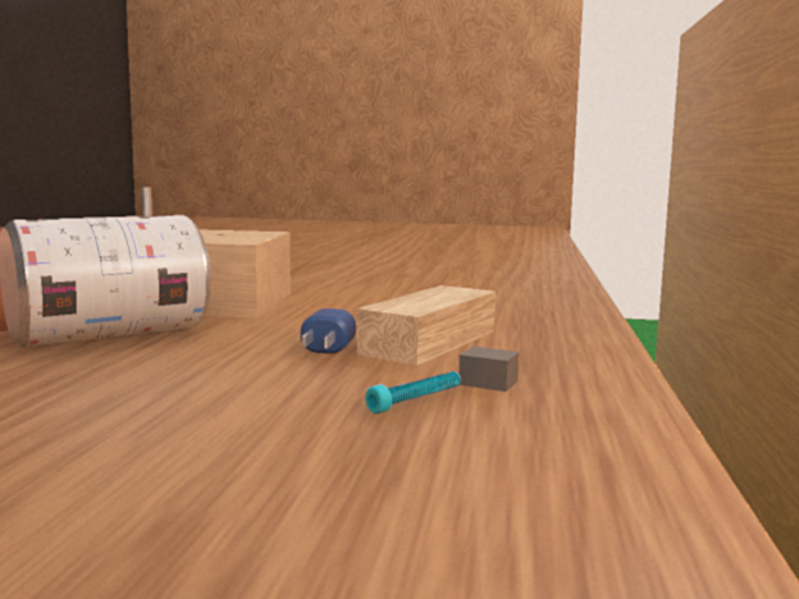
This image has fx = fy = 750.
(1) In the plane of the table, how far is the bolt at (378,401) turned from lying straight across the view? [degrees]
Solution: 43
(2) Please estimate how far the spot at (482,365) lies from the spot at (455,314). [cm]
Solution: 8
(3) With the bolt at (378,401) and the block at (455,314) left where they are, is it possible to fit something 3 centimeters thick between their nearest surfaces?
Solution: yes
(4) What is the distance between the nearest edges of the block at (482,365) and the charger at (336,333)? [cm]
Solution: 8
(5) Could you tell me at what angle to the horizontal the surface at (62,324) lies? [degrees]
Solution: 56
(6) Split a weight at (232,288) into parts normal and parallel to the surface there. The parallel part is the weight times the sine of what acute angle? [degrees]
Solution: 90
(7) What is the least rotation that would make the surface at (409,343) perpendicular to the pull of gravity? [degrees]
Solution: 90
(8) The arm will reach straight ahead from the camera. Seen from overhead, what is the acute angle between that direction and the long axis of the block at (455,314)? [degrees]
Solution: 31
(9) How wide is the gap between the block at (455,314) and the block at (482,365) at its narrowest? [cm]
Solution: 3
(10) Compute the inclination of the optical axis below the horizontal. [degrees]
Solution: 10
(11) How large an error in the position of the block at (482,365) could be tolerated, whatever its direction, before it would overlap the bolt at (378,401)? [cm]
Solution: 1
